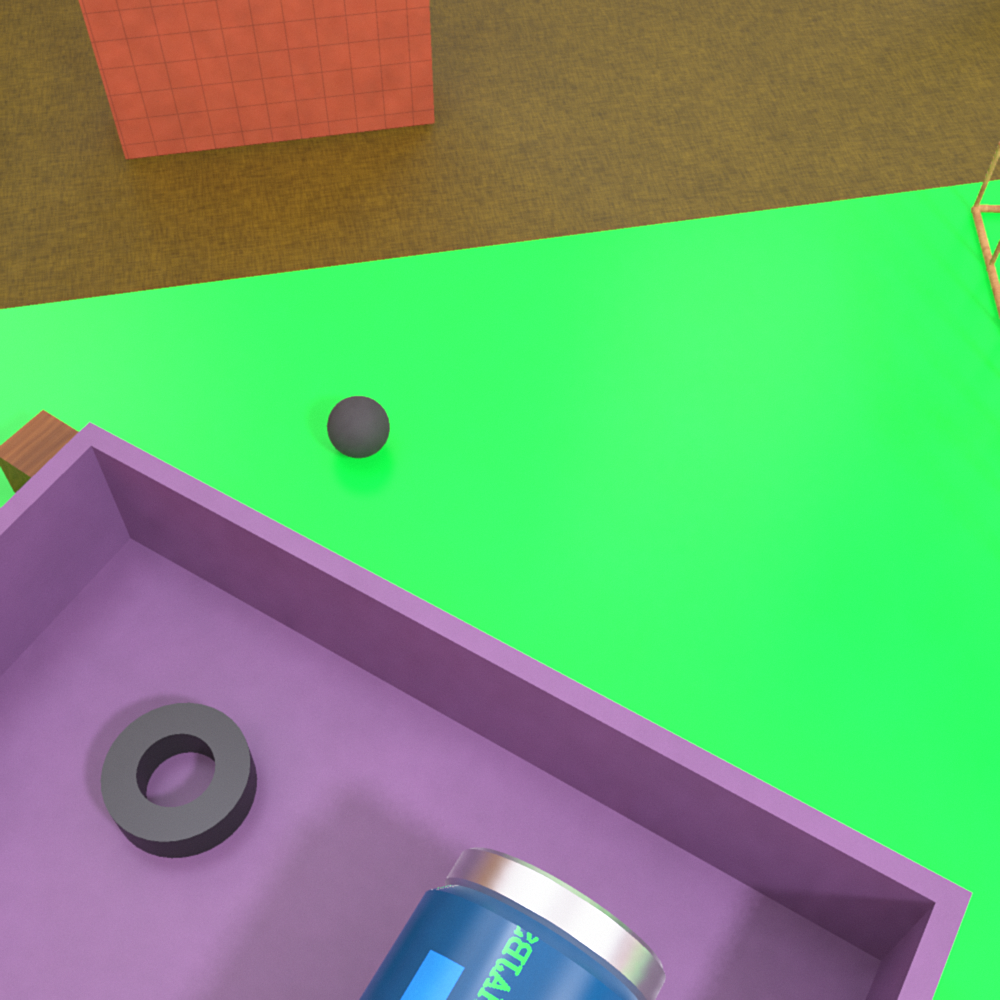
Prompt: When you look at this picture and think about how far things are from the camera, which would you say is nearer, the spot at pixel column 773, row 770 or the spot at pixel column 852, row 341? Tell me briefly.
Response: the spot at pixel column 773, row 770

Prompt: the spot at pixel column 827, row 154 or the ball at column 358, row 426 nearer to camera
Tell me briefly.
Response: the ball at column 358, row 426

Prompt: What's the depth to the spot at pixel column 280, row 565, in cm? Tell me briefly.
Response: Around 51.7 cm.

